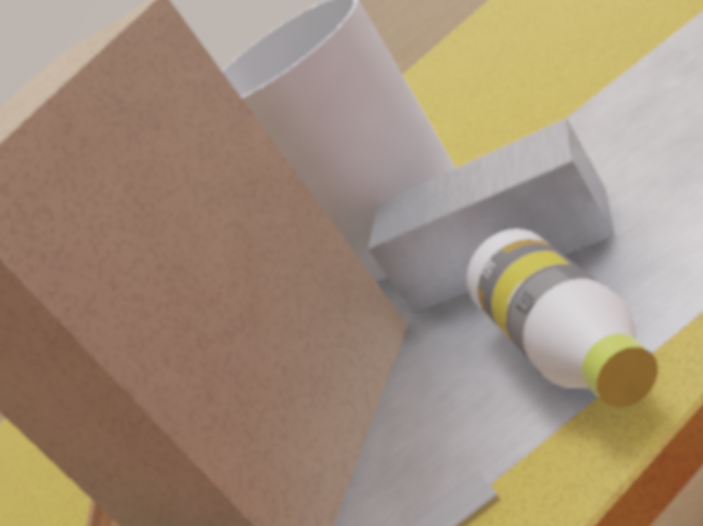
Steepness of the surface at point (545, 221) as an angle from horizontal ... 90°
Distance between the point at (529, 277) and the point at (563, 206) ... 8.5 centimeters
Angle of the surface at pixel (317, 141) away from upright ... 2°
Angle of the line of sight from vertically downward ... 64°
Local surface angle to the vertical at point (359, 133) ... 2°
